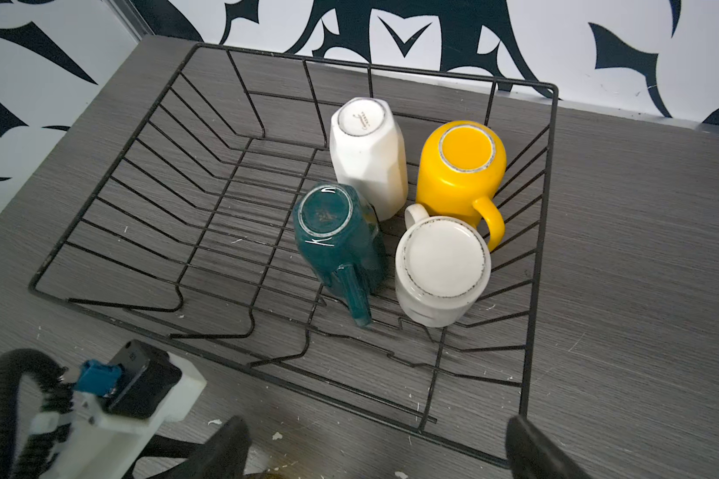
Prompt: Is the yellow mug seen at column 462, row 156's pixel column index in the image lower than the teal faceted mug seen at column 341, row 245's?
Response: No

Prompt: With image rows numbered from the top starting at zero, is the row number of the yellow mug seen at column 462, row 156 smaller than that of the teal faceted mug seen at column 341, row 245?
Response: Yes

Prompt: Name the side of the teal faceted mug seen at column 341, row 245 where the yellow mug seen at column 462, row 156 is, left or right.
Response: Right

